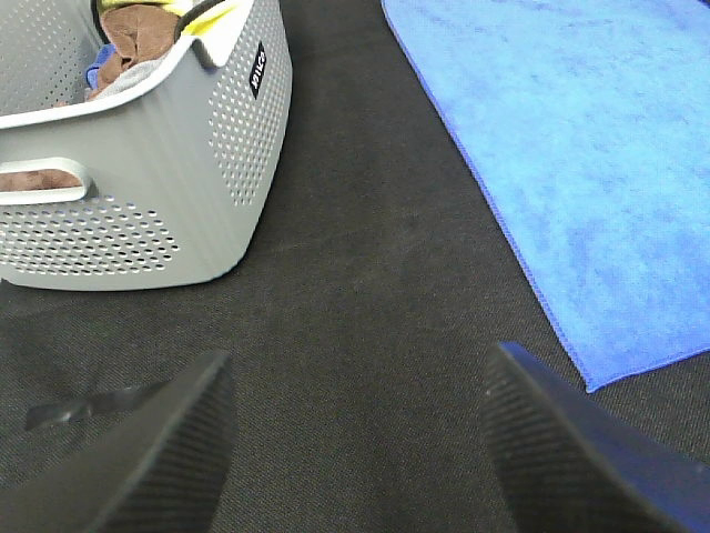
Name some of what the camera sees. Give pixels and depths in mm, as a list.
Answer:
- basket (143, 168): 339 mm

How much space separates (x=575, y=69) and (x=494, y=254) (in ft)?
0.85

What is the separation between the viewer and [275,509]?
0.34m

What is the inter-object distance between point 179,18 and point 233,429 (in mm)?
492

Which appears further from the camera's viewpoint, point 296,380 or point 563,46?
point 563,46

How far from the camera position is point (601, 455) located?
0.07 m

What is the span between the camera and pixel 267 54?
49.9 centimetres

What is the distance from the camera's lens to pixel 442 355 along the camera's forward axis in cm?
38.7

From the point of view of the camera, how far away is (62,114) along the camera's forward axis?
30.4cm

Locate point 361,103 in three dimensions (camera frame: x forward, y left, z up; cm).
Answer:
(58.3, -0.9, 14.7)

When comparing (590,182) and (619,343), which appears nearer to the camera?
(619,343)

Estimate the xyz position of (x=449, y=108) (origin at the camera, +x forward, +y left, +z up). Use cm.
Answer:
(55.8, -9.8, 13.6)

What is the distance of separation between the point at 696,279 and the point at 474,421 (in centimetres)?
19.8

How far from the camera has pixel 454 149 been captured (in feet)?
1.71

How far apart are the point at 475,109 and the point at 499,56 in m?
0.10

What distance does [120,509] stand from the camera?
0.07m

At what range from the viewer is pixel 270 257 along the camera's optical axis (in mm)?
463

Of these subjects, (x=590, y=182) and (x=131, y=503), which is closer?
(x=131, y=503)
